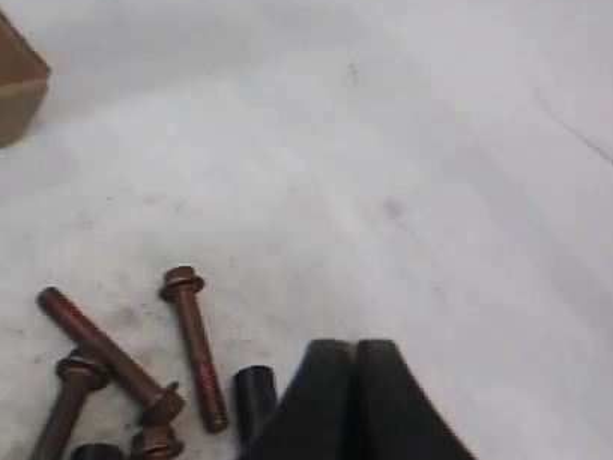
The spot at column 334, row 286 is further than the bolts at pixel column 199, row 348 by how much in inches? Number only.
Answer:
3.3
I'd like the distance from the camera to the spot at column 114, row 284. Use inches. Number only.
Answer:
13.3
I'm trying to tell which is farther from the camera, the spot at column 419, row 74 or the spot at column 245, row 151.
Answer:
spot at column 419, row 74
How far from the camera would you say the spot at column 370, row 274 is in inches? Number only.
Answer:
16.7
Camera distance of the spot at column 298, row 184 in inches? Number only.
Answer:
17.7
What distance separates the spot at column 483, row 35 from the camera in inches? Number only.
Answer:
26.5
